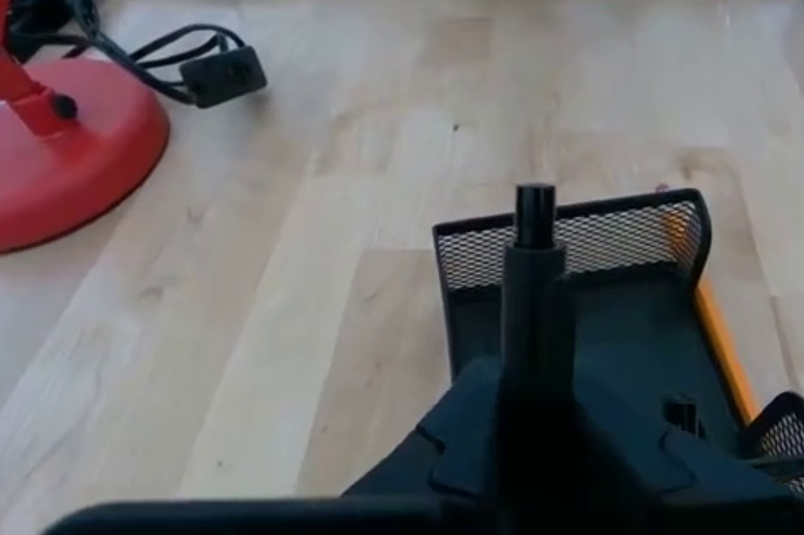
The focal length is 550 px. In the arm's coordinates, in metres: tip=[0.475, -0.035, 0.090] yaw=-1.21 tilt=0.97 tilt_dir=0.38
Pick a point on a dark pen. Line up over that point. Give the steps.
Dark pen: pixel (528, 293)
Where the gripper would land: (521, 376)
Offset right in the picture ~ 0.000 m
Offset up in the picture ~ -0.001 m
Picture right, in the arm's axes = (cos(yaw), sin(yaw)) = (cos(-1.21), sin(-1.21)) = (0.353, -0.936)
Picture up, in the arm's axes = (-sin(yaw), cos(yaw)) = (0.936, 0.353)
Move = offset right * picture right + offset up * picture up = 0.000 * (0.353, -0.936) + (-0.001) * (0.936, 0.353) = (-0.001, 0.000) m
Target = tip + move = (0.475, -0.035) + (-0.001, 0.000) = (0.474, -0.035) m
Length of the move = sqrt((-0.001)**2 + 0.000**2) = 0.001 m
Lined up to begin with (within 0.02 m)? 0.001 < 0.02, so yes
